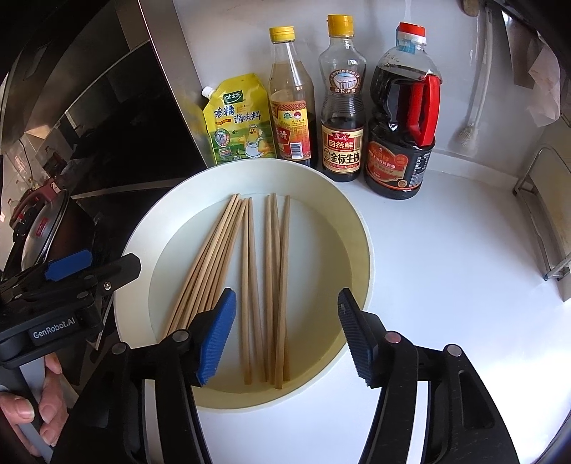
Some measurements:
Q: Can you tell me which is farther away, the spot at (440, 355) or the spot at (407, 276)?
A: I'd go with the spot at (407, 276).
Q: I want to know how far the spot at (326, 320) is from the spot at (407, 276).
A: I'd say 11.9 cm.
Q: How far would I have to move to get from the spot at (459, 242) to the spot at (440, 355) in a straight line?
A: They're about 27.1 cm apart.
Q: Does the spot at (459, 242) or the spot at (367, 394) sit farther from the camera?
A: Farther: the spot at (459, 242)
Q: Which is more close to camera, the spot at (235, 81) or the spot at (450, 331)?
A: The spot at (450, 331), by the look of it.
Q: From this vantage point, how far off is the spot at (326, 320)?
A: Maybe 20.6 cm.
